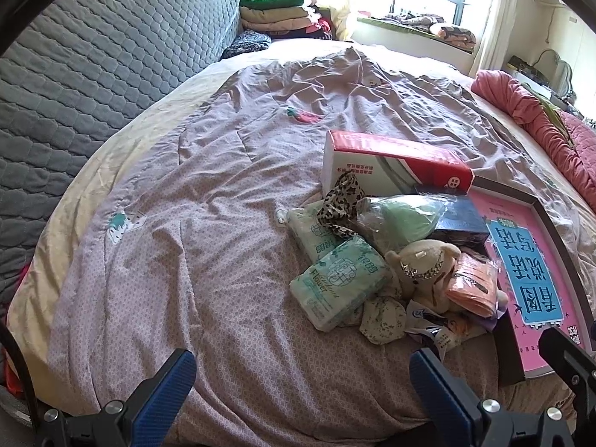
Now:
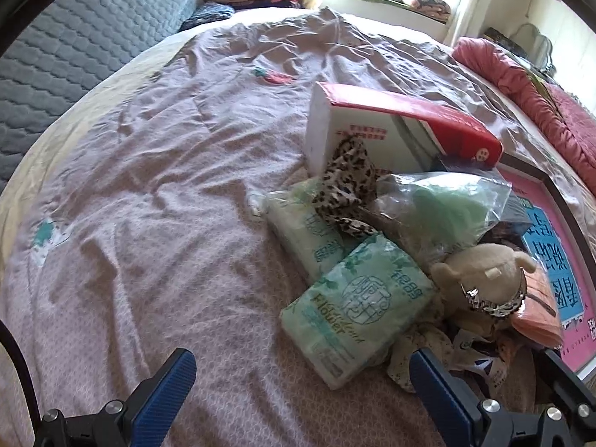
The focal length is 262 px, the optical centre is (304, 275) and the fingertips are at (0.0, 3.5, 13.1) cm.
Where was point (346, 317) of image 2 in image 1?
[329, 282]
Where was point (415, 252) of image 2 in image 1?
[384, 249]
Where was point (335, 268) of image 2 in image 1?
[327, 255]
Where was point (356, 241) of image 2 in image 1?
[343, 240]
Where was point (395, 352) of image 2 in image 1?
[364, 313]
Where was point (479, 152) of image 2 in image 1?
[451, 181]
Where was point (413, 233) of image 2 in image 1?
[383, 237]
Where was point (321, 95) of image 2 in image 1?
[330, 141]
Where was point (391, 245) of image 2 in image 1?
[361, 240]
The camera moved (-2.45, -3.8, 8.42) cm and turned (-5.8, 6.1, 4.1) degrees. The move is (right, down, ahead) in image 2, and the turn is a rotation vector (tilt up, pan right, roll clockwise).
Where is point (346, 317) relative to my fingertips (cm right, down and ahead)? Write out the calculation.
Same point in image 1: (329, 282)
Lens distortion: small
Without the rotation = (329, 282) rotated by (5.8, -6.1, -4.1) degrees = (301, 255)
Shift in y = 255 - 317 = -62 px
Pixels from centre = 255 - 275 = -20 px
Depth = (focal length · move down - pixels from centre · move ahead) / shift = (262 · (-3.8) - (-20) · 8.42) / (-62) = (-995.6 - (-168.4)) / (-62) = -827.2 / (-62) = 13.3 cm
Right of the camera = (x - centre x) · depth / focal length = (346 - 304) · 13.3 / 262 = 2.1 cm
Down from the camera = (y - centre y) · depth / focal length = (317 - 275) · 13.3 / 262 = 2.1 cm
Offset = (right, down, depth) - fingertips = (2.1, 2.1, 13.3) - (0.0, 3.5, 13.1) = (2.1, -1.4, 0.2) cm
Between the fingers? maybe
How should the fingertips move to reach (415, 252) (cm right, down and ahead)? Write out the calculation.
Same point in image 1: (384, 249)
Lens distortion: small
Without the rotation = (384, 249) rotated by (5.8, -6.1, -4.1) degrees = (352, 218)
Shift in x = 352 - 415 = -63 px
Pixels from centre = 352 - 304 = 48 px
Depth = (focal length · move right - pixels from centre · move ahead) / shift = (262 · (-2.45) - 48 · 8.42) / (-63) = (-641.9 - 404.16) / (-63) = -1046.06 / (-63) = 16.6 cm
Right of the camera ≈ 7.6 cm
Down from the camera ≈ -1.6 cm
Offset = (right, down, depth) - fingertips = (7.6, -1.6, 16.6) - (0.0, 3.5, 13.1) = (7.6, -5.1, 3.5) cm
Between the fingers? no
